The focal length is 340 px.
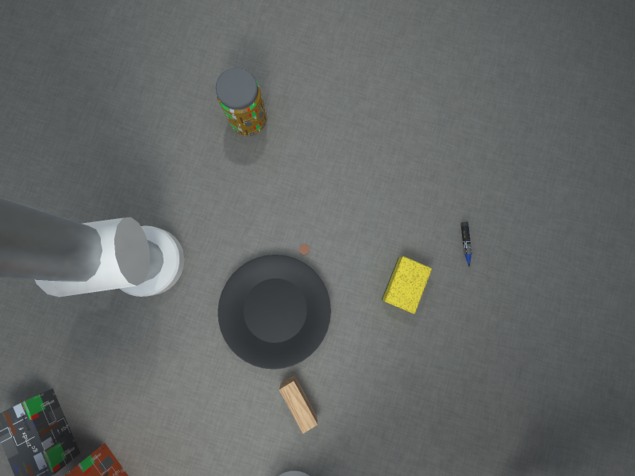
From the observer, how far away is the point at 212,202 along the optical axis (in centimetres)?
71.3

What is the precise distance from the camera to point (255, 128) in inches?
27.74

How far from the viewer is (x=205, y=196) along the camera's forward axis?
71.4 centimetres

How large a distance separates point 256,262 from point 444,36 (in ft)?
2.145

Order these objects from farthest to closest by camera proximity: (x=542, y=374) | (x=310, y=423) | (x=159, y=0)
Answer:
(x=159, y=0) > (x=542, y=374) > (x=310, y=423)

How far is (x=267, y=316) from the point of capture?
2.253 feet

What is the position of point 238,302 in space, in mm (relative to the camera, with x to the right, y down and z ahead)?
(-159, 130, 684)

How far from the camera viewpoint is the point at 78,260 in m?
0.422

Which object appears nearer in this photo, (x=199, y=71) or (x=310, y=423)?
(x=310, y=423)

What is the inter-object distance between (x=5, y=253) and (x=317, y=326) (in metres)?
0.491

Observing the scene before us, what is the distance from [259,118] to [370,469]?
0.724 meters

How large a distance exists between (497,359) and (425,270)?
0.240m

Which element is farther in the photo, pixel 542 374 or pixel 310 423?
pixel 542 374

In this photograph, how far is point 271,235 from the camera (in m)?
0.709

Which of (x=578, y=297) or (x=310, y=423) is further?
(x=578, y=297)

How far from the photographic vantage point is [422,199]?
0.726 m

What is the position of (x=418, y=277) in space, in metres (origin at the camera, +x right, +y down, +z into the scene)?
(0.200, 0.078, 0.672)

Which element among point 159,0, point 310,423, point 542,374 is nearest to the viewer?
point 310,423

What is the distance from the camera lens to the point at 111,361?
2.208 feet

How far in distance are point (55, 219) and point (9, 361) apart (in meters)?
0.483

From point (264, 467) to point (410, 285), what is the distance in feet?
1.488

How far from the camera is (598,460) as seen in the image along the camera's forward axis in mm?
677

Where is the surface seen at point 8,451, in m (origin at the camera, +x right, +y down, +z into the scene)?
(-0.534, 0.368, 0.587)
